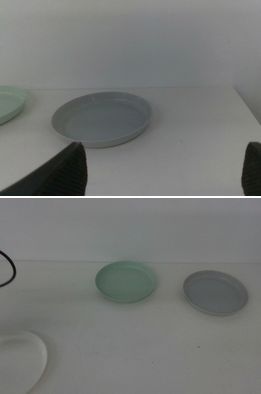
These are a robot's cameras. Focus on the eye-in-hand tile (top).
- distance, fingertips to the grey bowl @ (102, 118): 40.5 centimeters
